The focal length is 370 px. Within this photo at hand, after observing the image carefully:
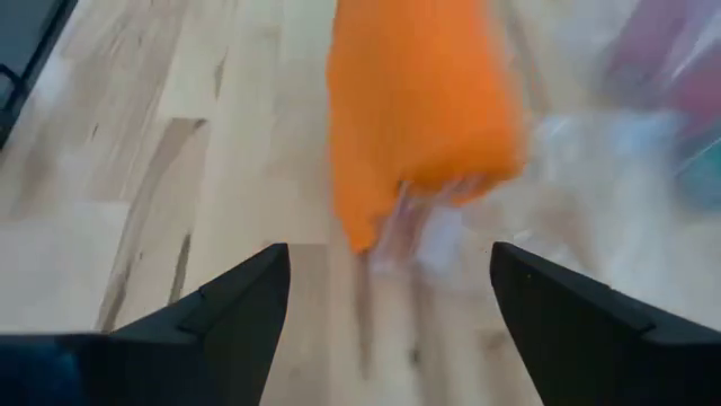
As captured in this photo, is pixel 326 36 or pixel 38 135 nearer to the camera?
pixel 38 135

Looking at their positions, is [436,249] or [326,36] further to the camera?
[326,36]

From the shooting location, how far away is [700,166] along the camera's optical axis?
0.861 feet

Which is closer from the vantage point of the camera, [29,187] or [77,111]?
[29,187]

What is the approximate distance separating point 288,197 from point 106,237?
0.116m

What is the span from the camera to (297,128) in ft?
0.919

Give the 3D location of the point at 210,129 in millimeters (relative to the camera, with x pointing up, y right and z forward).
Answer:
(55, -113, 273)

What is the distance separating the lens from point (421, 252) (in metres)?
0.240

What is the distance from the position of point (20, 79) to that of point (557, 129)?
42.6cm

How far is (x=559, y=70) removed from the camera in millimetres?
331

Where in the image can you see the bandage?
(417, 103)

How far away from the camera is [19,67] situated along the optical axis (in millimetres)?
286

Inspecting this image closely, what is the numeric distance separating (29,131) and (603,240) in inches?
16.32

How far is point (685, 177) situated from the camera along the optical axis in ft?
0.889

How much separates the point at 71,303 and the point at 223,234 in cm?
9.1

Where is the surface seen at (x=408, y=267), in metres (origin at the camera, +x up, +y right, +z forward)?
(-0.042, 0.030, 0.235)

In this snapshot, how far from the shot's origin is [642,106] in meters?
0.297

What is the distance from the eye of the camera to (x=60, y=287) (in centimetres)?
21.1
